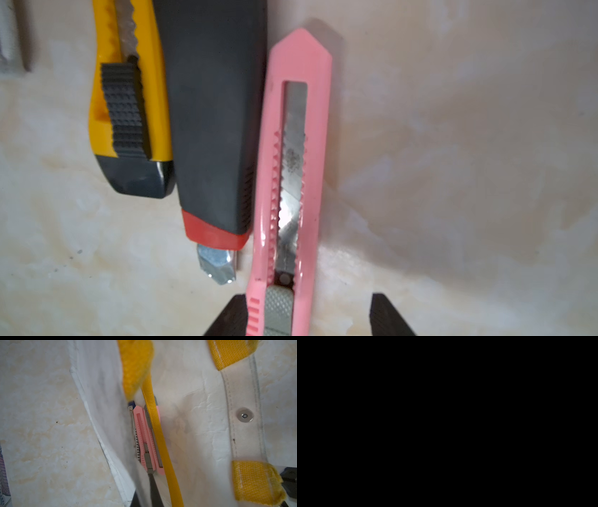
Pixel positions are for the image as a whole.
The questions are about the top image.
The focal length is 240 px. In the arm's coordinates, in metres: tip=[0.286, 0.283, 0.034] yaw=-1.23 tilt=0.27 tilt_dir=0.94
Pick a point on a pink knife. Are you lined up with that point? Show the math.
Pink knife: pixel (287, 179)
Going straight down, the gripper lands at: (312, 293)
Gap right in the image ≈ -0.012 m
Gap up in the image ≈ 0.047 m
Image right, in the arm's axes = (cos(yaw), sin(yaw)) = (cos(-1.23), sin(-1.23)) = (0.334, -0.942)
Image up, in the arm's axes = (-sin(yaw), cos(yaw)) = (0.942, 0.334)
Move = gap right × image right + gap up × image up = -0.012 × (0.334, -0.942) + 0.047 × (0.942, 0.334) = (0.040, 0.027) m
New position = tip + move = (0.286, 0.283) + (0.040, 0.027) = (0.326, 0.310) m
Length of the move = √(0.040² + 0.027²) = 0.048 m
Lined up (within 0.02 m)? 0.048 ≥ 0.02, so no
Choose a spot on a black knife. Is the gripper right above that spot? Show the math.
Black knife: pixel (214, 119)
Going straight down, the gripper lands at: (312, 293)
Gap right in the image ≈ -0.038 m
Gap up in the image ≈ 0.070 m
Image right, in the arm's axes = (cos(yaw), sin(yaw)) = (cos(-1.23), sin(-1.23)) = (0.334, -0.942)
Image up, in the arm's axes = (-sin(yaw), cos(yaw)) = (0.942, 0.334)
Move = gap right × image right + gap up × image up = -0.038 × (0.334, -0.942) + 0.070 × (0.942, 0.334) = (0.053, 0.059) m
New position = tip + move = (0.286, 0.283) + (0.053, 0.059) = (0.339, 0.342) m
Length of the move = √(0.053² + 0.059²) = 0.079 m
Lined up (within 0.02 m)? 0.079 ≥ 0.02, so no
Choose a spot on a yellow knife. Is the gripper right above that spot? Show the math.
Yellow knife: pixel (133, 82)
Going straight down, the gripper lands at: (312, 293)
Gap right in the image ≈ -0.069 m
Gap up in the image ≈ 0.082 m
Image right, in the arm's axes = (cos(yaw), sin(yaw)) = (cos(-1.23), sin(-1.23)) = (0.334, -0.942)
Image up, in the arm's axes = (-sin(yaw), cos(yaw)) = (0.942, 0.334)
Move = gap right × image right + gap up × image up = -0.069 × (0.334, -0.942) + 0.082 × (0.942, 0.334) = (0.054, 0.092) m
New position = tip + move = (0.286, 0.283) + (0.054, 0.092) = (0.340, 0.375) m
Length of the move = √(0.054² + 0.092²) = 0.107 m
Lined up (within 0.02 m)? 0.107 ≥ 0.02, so no
